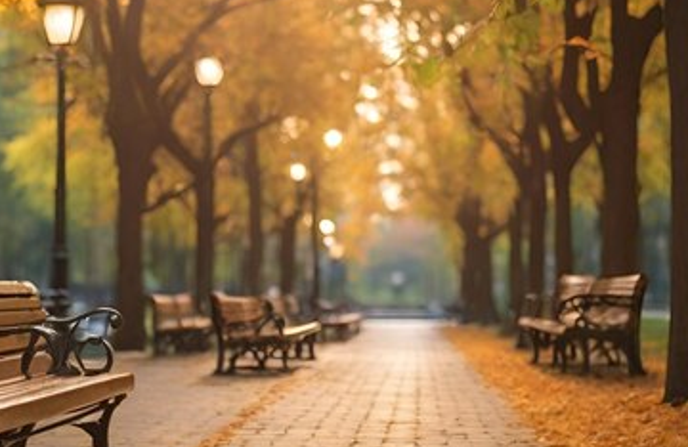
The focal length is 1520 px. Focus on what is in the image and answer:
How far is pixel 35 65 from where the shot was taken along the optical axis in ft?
110

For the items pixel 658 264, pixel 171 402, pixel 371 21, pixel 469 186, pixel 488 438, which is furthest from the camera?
pixel 658 264

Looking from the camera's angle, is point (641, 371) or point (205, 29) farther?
point (205, 29)

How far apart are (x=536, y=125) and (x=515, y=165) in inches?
178

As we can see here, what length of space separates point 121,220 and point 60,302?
6.76 meters

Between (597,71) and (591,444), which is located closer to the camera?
(591,444)

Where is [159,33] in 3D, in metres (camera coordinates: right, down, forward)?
(-3.56, -3.68, 29.11)

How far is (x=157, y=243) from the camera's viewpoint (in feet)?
186

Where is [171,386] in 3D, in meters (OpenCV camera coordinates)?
(-1.95, 1.84, 17.04)

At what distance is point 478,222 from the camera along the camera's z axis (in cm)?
5086

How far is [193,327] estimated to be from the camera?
981 inches

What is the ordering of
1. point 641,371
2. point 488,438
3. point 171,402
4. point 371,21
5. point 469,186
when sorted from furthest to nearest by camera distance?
point 469,186
point 371,21
point 641,371
point 171,402
point 488,438

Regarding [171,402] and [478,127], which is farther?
[478,127]

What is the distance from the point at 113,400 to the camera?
31.5 feet

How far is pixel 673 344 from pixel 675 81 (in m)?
2.26

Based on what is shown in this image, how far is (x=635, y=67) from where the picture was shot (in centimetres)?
2014

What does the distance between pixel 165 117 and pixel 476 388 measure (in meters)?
12.3

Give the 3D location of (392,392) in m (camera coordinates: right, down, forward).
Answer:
(0.53, 1.85, 16.71)

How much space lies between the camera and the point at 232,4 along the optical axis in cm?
2816

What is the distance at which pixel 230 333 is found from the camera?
20.5 meters

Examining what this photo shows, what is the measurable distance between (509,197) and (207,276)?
53.1ft

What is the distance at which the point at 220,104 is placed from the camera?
37.1 meters

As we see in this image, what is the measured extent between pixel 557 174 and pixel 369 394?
1227 cm
